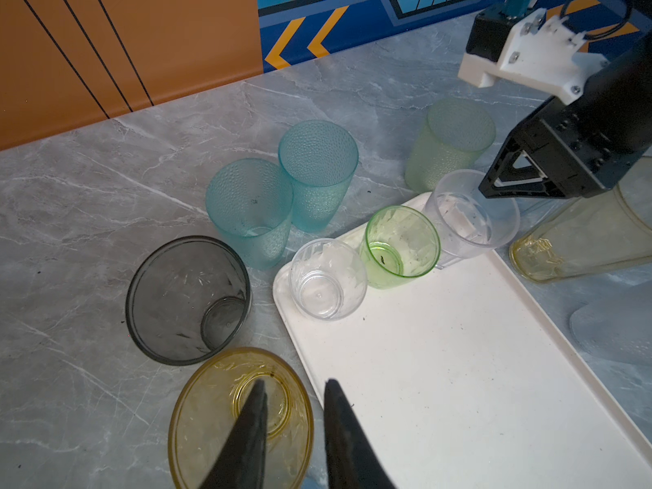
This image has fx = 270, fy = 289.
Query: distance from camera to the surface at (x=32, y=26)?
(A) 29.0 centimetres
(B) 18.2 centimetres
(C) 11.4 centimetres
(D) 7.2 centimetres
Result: A
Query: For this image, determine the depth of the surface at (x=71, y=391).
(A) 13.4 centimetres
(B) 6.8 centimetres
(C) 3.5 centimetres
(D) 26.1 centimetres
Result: D
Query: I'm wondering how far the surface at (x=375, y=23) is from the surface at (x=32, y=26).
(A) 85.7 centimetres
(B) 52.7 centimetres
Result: B
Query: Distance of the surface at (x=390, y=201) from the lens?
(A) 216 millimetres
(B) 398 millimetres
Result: B
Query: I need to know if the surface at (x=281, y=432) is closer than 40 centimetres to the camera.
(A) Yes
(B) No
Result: A
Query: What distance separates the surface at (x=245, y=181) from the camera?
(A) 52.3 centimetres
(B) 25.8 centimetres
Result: B
